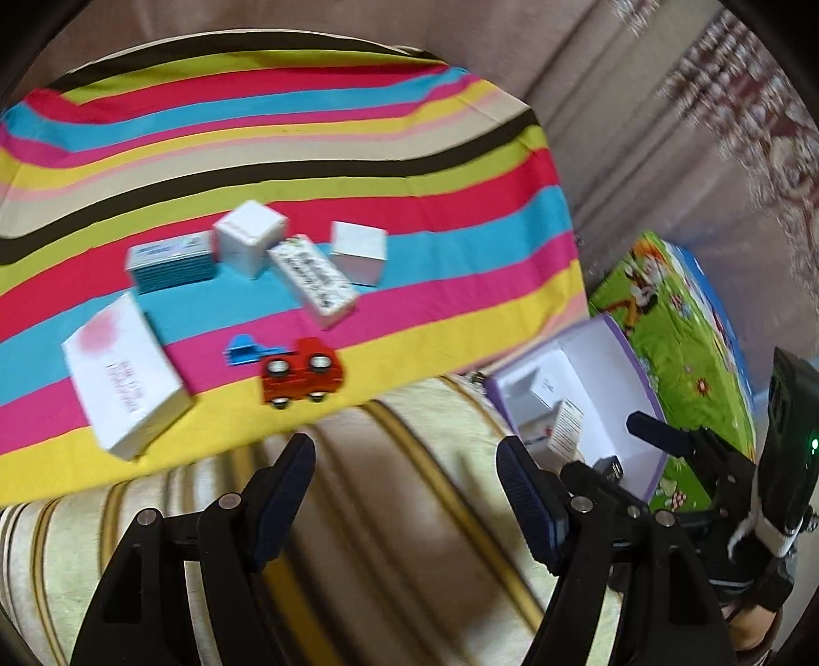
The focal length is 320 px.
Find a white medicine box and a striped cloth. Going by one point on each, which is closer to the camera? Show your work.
White medicine box: at (357, 248), depth ≈ 23.5 cm
Striped cloth: at (481, 292), depth ≈ 31.6 cm
Compare the depths: 23.5 < 31.6
Closer: white medicine box
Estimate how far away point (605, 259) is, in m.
0.896
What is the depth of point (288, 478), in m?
0.086
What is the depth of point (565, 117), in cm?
49.1
